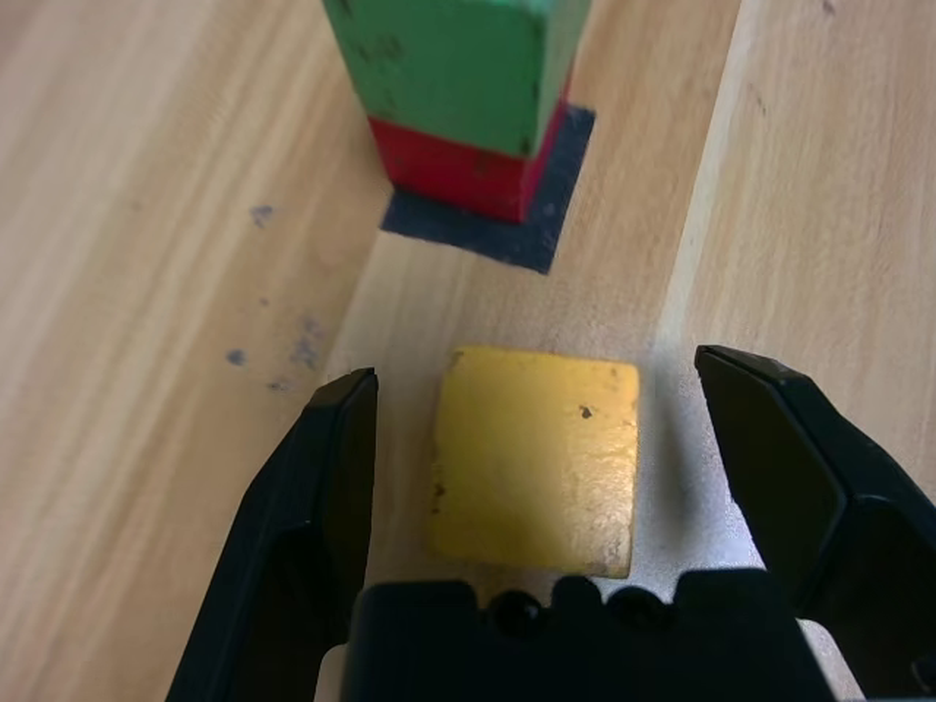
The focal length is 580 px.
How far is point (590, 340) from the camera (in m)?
0.147
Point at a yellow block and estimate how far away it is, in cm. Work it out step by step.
Position in the image: (536, 462)
Edge pixels: (525, 570), (546, 353)
Span in pixels = √((546 − 525)² + (570 − 353)²) = 218 px
Physical span ≈ 3.9 cm
Depth = focal length × physical span ÷ span in pixels = 580 × 3.9 ÷ 218 = 10.4 cm
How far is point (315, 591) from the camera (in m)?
0.082
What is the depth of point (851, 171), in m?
0.154
